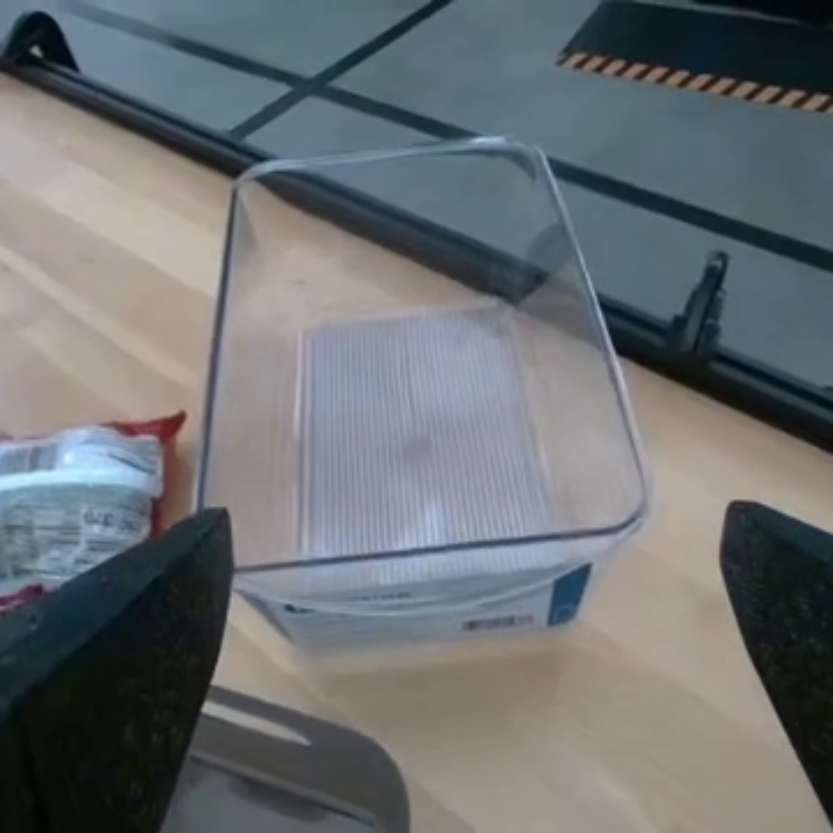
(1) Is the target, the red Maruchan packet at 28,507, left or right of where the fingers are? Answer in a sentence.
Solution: It's left for the red Maruchan packet at 28,507.
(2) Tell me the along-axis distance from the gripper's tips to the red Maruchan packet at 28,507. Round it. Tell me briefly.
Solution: 8 inches in the pointing direction.
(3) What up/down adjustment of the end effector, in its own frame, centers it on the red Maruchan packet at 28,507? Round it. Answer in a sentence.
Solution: The gripper should go 4 inches down.
